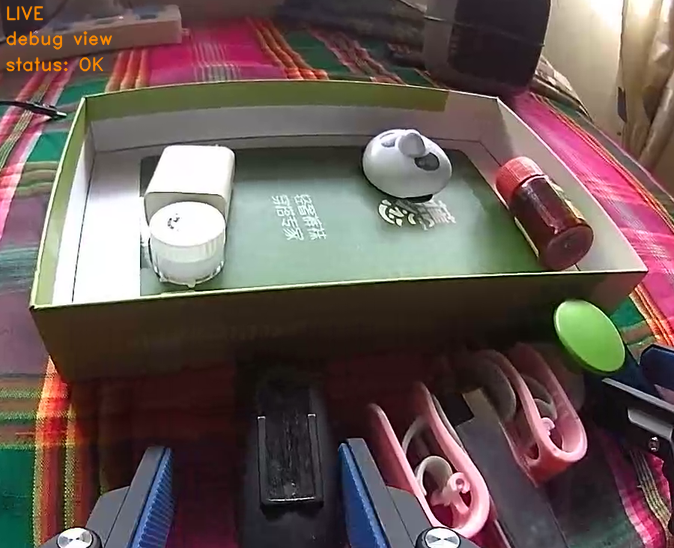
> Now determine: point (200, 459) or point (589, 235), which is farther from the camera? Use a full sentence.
Comparing point (589, 235) and point (200, 459), the more distant object is point (589, 235).
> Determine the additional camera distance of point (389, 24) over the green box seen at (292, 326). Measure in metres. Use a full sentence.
In this image, point (389, 24) is behind the green box seen at (292, 326) by roughly 0.334m.
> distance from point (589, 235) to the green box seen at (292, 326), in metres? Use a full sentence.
The vector from point (589, 235) to the green box seen at (292, 326) has a length of 0.155m.
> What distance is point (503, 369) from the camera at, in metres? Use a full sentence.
From the lens, point (503, 369) is about 0.145m away.
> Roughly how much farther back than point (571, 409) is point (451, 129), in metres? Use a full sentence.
The difference in camera distance, point (451, 129) minus point (571, 409), is 0.137m.
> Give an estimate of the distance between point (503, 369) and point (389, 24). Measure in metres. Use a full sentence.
From point (503, 369) to point (389, 24) it is 0.446m.
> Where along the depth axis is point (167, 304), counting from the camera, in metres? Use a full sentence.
The estimated depth of point (167, 304) from the camera is 0.111m.
